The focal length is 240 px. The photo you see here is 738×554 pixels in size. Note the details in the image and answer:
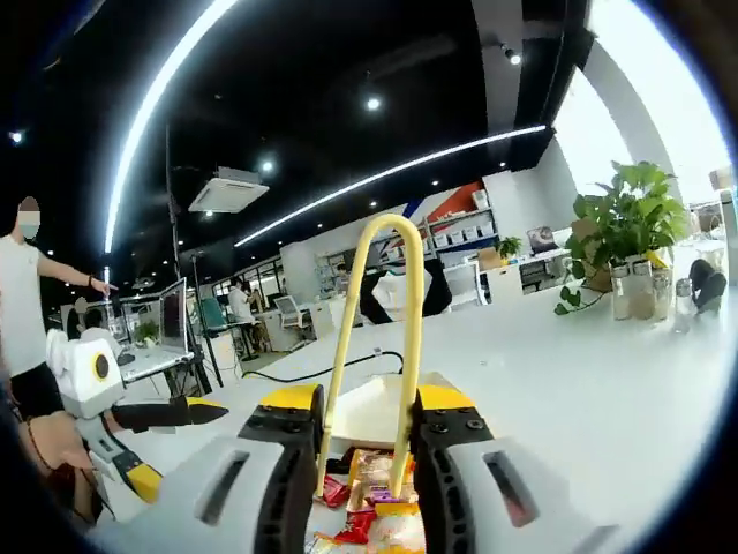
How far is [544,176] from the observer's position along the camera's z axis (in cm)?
348.6

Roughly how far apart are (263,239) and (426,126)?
426.8 centimetres

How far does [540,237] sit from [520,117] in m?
1.996

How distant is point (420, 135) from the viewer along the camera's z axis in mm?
3176

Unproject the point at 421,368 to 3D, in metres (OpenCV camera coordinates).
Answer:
(0.126, 0.210, 0.510)

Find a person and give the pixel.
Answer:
(29,323)

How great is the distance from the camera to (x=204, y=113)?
1.638 m

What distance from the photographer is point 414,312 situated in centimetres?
8.4

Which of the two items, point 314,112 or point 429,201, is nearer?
point 314,112

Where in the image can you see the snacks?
(369, 507)

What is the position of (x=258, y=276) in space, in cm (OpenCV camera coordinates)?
(-262.2, 2.0, 555.8)

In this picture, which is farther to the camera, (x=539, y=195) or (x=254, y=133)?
(x=539, y=195)

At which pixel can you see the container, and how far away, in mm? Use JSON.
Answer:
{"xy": [369, 409], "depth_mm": 375}

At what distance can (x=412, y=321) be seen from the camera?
0.279 feet

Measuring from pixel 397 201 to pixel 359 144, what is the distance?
2361mm

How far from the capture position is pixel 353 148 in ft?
10.556

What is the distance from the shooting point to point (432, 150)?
3.662 meters

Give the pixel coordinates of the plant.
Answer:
(622, 225)

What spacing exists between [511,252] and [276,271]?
192.59 inches

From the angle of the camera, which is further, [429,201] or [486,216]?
[429,201]

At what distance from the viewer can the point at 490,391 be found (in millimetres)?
323
